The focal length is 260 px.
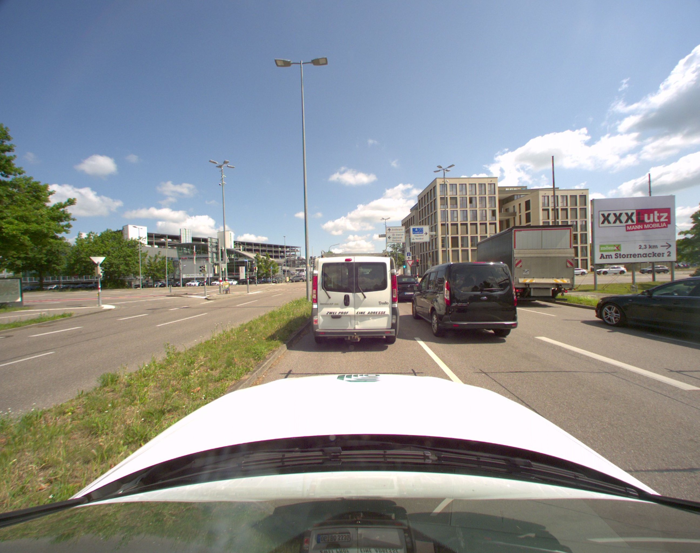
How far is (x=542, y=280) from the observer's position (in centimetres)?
1202

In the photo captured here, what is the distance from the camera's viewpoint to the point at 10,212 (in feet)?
59.6

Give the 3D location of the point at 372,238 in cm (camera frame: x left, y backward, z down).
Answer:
(-190, -2874, -397)

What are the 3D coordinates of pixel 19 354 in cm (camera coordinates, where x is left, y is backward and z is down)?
(785, -613, 183)

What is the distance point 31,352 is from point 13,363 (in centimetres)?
129

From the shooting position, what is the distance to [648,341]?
18.7 feet

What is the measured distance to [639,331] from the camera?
21.8 ft

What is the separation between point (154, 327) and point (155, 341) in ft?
9.57

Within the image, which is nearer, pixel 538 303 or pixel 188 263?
pixel 538 303

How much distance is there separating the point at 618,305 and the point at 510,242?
5.69 meters

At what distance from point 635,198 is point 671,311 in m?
16.5

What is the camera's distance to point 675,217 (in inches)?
667

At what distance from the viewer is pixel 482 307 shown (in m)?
5.82

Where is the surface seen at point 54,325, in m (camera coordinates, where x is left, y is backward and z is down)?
(12.62, -10.99, 2.10)

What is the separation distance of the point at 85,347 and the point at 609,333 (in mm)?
12920

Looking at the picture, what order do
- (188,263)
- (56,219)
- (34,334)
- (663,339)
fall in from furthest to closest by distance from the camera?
(188,263)
(56,219)
(34,334)
(663,339)

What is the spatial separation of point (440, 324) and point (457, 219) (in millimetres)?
71385

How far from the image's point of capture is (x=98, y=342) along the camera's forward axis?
6898mm

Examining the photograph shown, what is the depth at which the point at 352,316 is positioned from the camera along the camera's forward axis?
5313 mm

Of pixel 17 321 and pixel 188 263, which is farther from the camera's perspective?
pixel 188 263

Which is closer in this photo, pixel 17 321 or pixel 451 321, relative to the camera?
pixel 451 321

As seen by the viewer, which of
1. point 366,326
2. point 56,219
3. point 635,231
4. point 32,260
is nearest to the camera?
point 366,326

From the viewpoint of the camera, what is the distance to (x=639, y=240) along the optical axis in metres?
17.1
